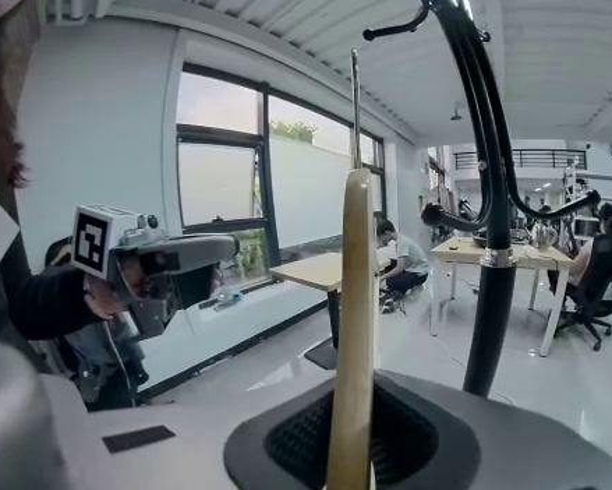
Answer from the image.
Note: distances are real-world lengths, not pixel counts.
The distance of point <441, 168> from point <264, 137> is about 13 ft.
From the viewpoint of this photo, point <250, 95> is 6 ft away.
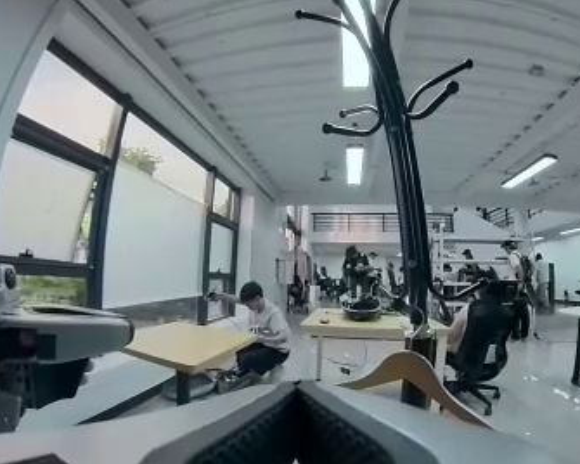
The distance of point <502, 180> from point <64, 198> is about 16 ft.
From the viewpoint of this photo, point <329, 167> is 13 ft away.
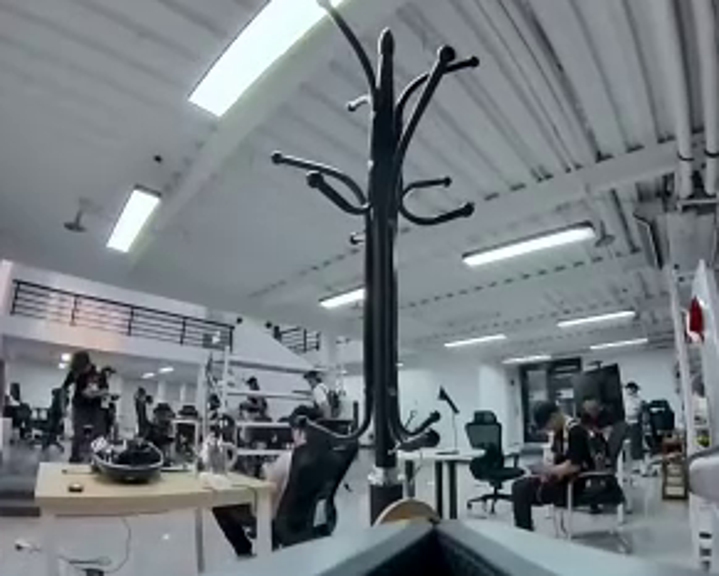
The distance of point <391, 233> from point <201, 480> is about 5 ft.
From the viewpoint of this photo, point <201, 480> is 5 ft away.
